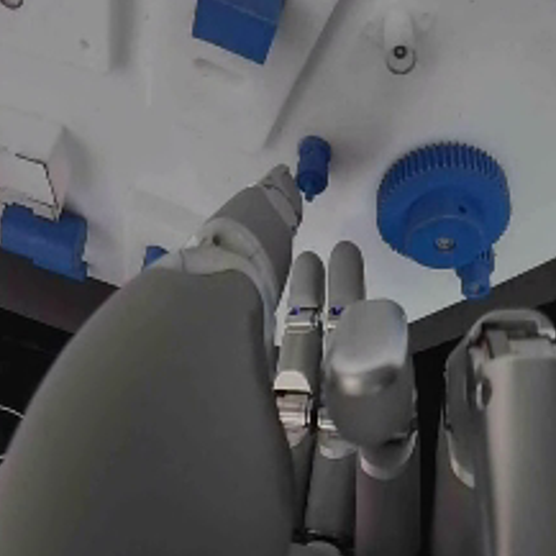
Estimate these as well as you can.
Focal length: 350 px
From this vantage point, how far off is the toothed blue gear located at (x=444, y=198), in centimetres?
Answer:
13.2 cm
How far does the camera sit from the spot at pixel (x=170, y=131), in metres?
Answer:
0.152 m
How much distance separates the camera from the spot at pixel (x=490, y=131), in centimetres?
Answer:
11.8 cm
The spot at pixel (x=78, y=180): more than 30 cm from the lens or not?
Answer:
no
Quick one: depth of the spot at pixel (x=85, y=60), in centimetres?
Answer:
11.2 cm
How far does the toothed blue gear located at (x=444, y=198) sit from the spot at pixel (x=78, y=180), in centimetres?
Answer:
19.7 cm
